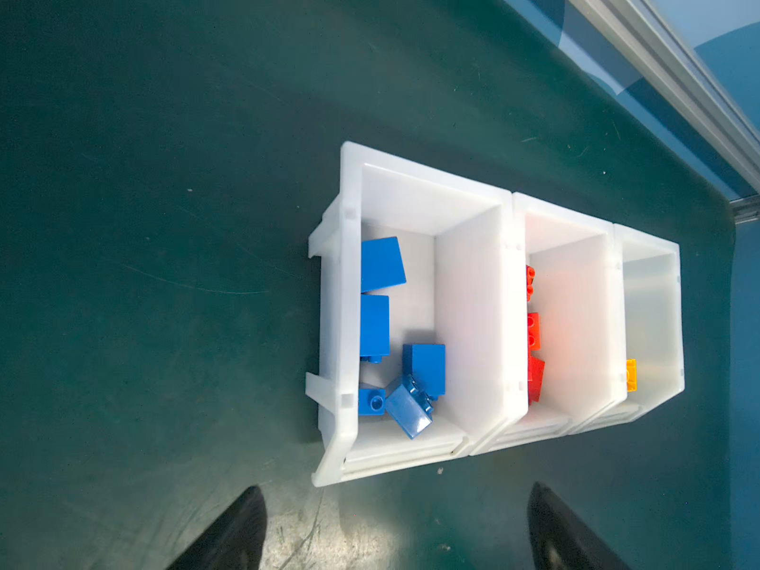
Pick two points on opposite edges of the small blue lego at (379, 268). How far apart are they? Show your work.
Real size ≈ 3.1 cm
Edge pixels: (374, 240), (384, 287)
Apparent size = √((384 - 374)² + (287 - 240)²) = 48 px
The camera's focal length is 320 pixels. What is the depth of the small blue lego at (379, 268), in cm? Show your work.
Distance from the camera = focal length · real size / apparent size = 320 · 3.1 / 48 = 20.7 cm
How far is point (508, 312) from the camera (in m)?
0.210
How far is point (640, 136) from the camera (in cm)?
45.2
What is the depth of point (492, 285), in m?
0.217
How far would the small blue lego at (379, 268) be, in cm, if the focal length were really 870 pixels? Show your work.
Distance from the camera = focal length · real size / apparent size = 870 · 3.1 / 48 = 56.2 cm
